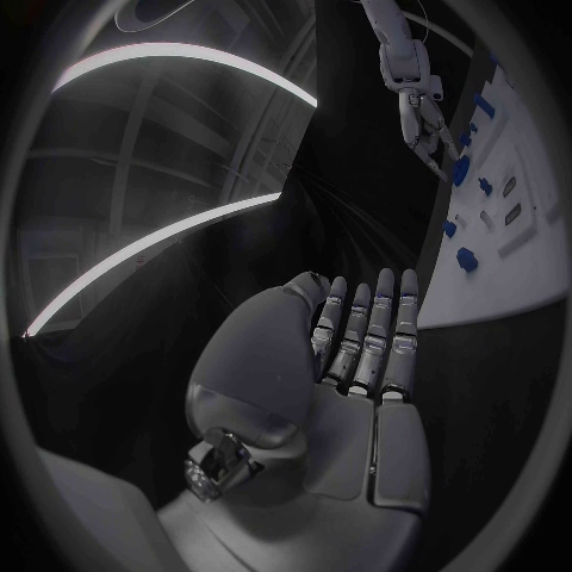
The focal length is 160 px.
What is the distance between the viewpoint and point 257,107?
69.05 inches

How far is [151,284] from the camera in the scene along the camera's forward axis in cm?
55.7

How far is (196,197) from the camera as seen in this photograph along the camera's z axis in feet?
6.178

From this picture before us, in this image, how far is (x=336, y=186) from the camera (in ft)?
3.768

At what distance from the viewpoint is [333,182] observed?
45.43 inches

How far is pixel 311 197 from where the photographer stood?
112.6 cm

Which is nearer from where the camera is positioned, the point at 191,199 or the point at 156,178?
the point at 156,178

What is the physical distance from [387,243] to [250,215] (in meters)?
0.951

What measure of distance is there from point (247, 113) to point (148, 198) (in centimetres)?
152.7

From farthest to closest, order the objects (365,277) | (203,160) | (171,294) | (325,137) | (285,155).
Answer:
(285,155) > (203,160) > (325,137) > (365,277) > (171,294)

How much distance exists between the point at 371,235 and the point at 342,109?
0.899m

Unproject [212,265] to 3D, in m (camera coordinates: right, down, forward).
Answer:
(-0.357, -0.083, 0.716)

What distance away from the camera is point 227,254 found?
2.545ft

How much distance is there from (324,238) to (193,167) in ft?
5.914

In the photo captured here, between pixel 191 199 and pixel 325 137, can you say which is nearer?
pixel 325 137

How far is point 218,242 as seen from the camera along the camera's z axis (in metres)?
0.817

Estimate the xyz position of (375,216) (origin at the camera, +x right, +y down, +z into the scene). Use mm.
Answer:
(623, -409, 1043)
